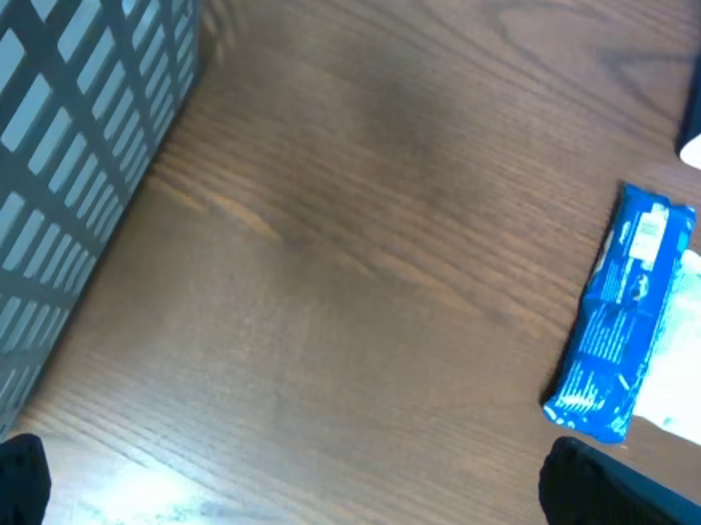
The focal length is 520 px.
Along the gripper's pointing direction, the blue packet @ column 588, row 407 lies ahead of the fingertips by 8.5 inches.
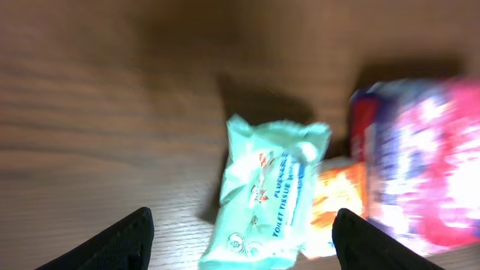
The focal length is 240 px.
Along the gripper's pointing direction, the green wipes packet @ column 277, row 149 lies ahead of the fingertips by 2.5 inches.
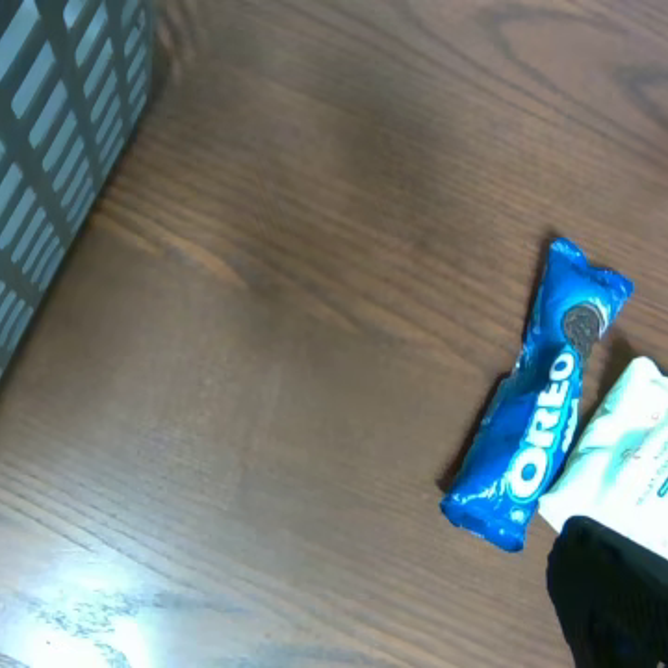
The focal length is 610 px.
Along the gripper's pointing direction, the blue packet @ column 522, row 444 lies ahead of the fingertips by 8.3 inches.
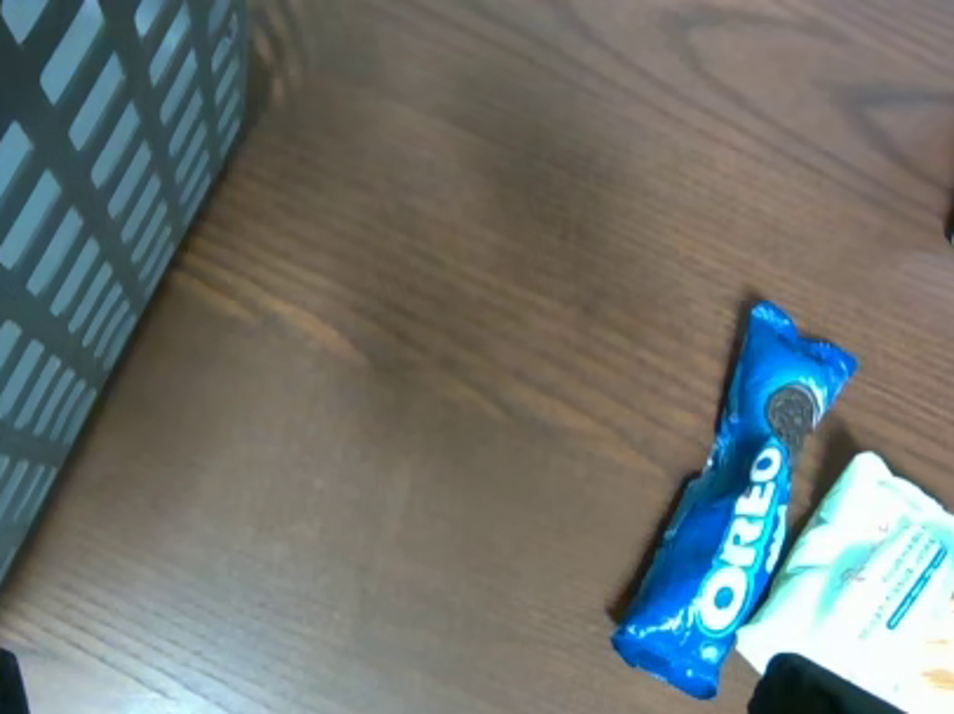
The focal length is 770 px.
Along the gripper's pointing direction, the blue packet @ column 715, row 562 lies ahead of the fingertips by 8.2 inches.
